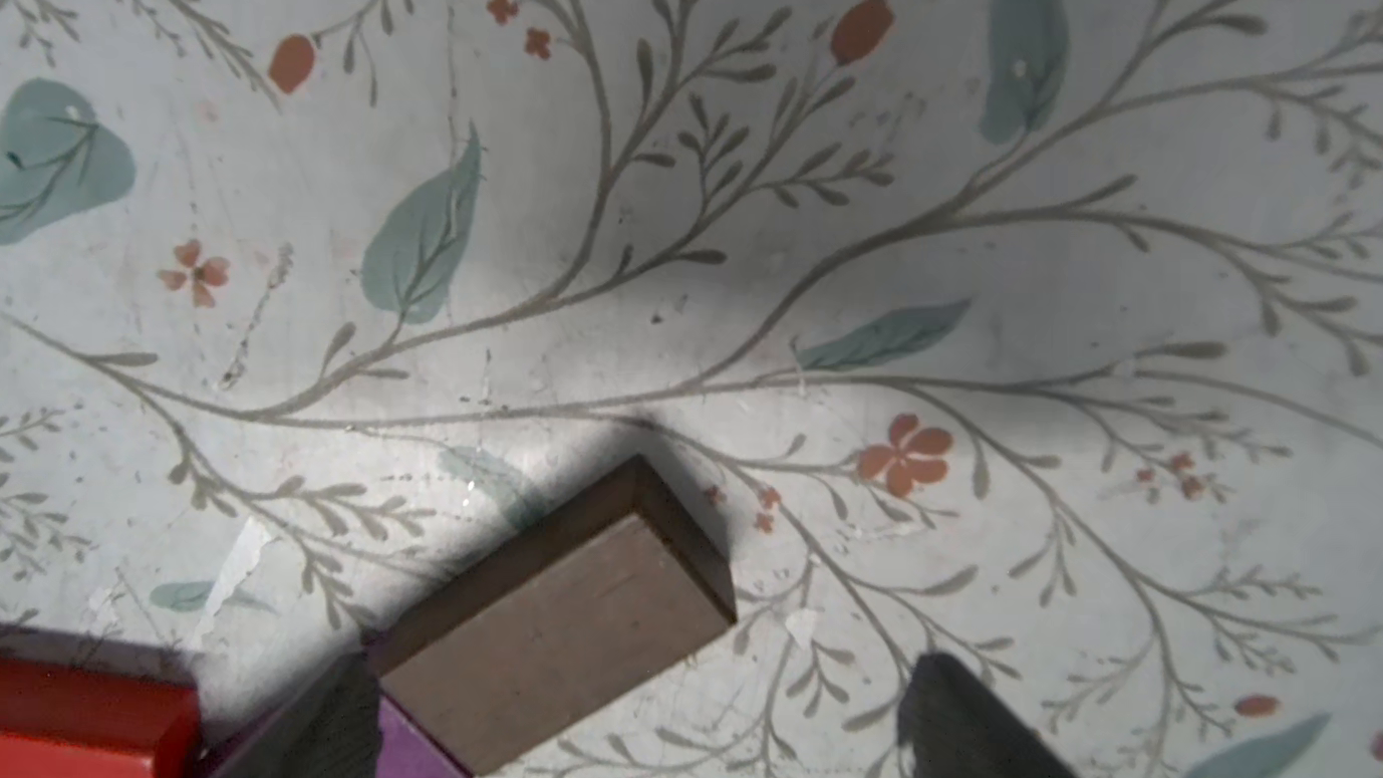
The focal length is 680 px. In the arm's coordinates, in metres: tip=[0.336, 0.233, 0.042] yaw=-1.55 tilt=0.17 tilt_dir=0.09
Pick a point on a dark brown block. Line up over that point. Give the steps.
Dark brown block: at (605, 590)
Spot straight below the gripper: (660, 593)
Gap right in the image: about -0.009 m
Gap up in the image: about 0.000 m
Image right, in the arm's axes = (cos(yaw), sin(yaw)) = (cos(-1.55), sin(-1.55)) = (0.021, -1.000)
Image up, in the arm's axes = (-sin(yaw), cos(yaw)) = (1.000, 0.021)
Move = gap right * image right + gap up * image up = -0.009 * (0.021, -1.000) + 0.000 * (1.000, 0.021) = (0.000, 0.009) m
Goal = tip + move = (0.336, 0.233) + (0.000, 0.009) = (0.336, 0.242) m
Length of the move = sqrt(0.000^2 + 0.009^2) = 0.009 m
Lined up before the move (within 0.02 m)? 0.009 < 0.02, so yes
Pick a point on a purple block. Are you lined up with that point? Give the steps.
Purple block: at (418, 775)
Spot straight below the gripper: (660, 593)
Gap right in the image: about -0.046 m
Gap up in the image: about -0.041 m
Image right, in the arm's axes = (cos(yaw), sin(yaw)) = (cos(-1.55), sin(-1.55)) = (0.021, -1.000)
Image up, in the arm's axes = (-sin(yaw), cos(yaw)) = (1.000, 0.021)
Move = gap right * image right + gap up * image up = -0.046 * (0.021, -1.000) + (-0.041) * (1.000, 0.021) = (-0.042, 0.045) m
Goal = tip + move = (0.336, 0.233) + (-0.042, 0.045) = (0.294, 0.278) m
Length of the move = sqrt((-0.042)^2 + 0.045^2) = 0.062 m
Lined up (within 0.02 m)? 0.062 >= 0.02, so no
